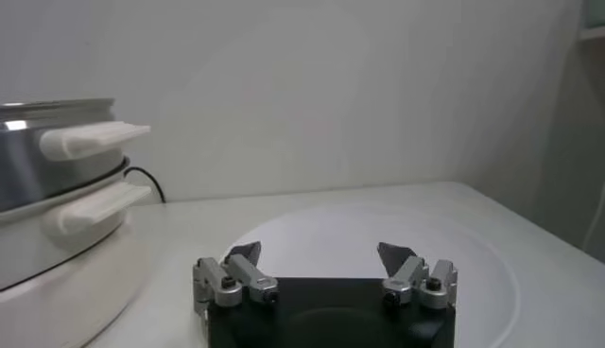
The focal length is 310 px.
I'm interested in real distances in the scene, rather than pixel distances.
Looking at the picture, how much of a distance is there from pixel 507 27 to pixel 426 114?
0.703 ft

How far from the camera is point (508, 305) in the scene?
10.69 inches

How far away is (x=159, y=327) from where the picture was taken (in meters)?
0.307

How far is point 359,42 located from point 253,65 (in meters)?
0.204

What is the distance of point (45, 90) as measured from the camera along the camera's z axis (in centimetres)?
59.0

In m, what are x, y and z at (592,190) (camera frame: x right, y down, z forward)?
(0.646, 0.034, 0.693)

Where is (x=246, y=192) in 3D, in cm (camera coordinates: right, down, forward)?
(-12.7, 3.6, 65.9)

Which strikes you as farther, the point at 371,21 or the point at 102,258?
the point at 371,21

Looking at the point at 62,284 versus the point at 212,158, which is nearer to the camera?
the point at 62,284

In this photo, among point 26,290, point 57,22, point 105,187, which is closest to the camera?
point 26,290

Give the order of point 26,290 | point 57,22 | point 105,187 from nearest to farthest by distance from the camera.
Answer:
1. point 26,290
2. point 105,187
3. point 57,22

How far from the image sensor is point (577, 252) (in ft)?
1.266

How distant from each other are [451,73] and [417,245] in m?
0.372

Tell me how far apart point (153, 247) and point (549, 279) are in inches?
20.56

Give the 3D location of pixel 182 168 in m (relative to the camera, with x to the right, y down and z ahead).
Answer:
(-0.254, -0.014, 0.638)

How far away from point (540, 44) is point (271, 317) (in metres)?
0.733

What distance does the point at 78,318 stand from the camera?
0.275 metres

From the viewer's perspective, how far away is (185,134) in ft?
2.031

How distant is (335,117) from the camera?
620 millimetres

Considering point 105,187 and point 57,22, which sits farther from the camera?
point 57,22

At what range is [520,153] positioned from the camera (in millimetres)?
662

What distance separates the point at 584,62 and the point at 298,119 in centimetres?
58.0

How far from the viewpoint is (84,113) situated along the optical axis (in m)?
0.275
